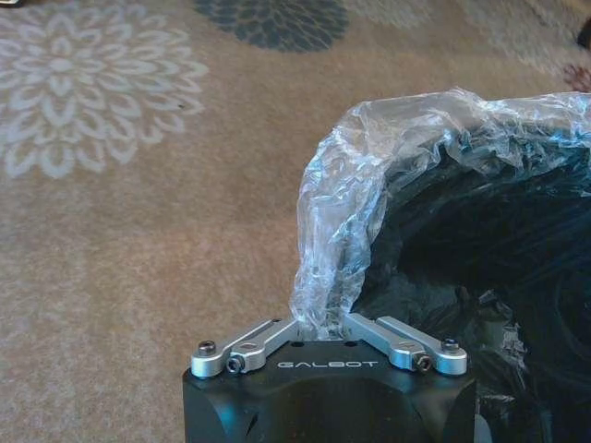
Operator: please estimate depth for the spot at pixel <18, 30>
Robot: Maybe 58.8 centimetres.
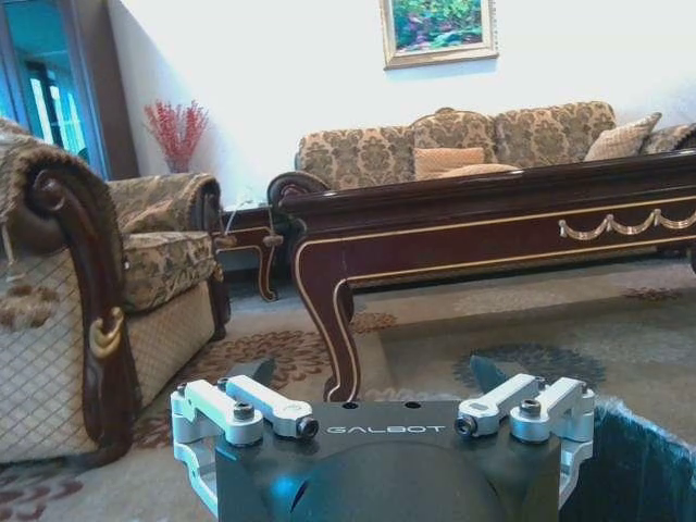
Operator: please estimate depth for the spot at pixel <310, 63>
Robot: Maybe 293.3 centimetres.
